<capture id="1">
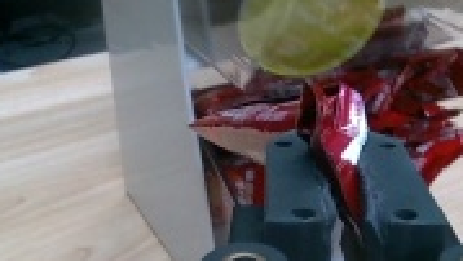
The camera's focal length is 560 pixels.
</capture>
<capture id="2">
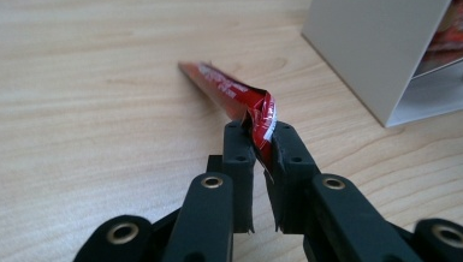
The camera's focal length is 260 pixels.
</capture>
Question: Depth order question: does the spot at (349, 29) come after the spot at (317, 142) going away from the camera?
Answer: Yes

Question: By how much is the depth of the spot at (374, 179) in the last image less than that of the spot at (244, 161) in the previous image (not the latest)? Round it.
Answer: 0.08 meters

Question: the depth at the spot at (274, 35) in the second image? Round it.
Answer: About 0.25 meters

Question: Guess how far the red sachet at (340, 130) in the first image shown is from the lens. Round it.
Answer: About 0.10 meters

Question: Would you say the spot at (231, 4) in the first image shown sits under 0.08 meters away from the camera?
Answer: No

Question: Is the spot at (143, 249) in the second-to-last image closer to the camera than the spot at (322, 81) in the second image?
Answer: No

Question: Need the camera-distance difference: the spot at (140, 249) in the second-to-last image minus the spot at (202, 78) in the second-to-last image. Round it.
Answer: About 0.09 meters

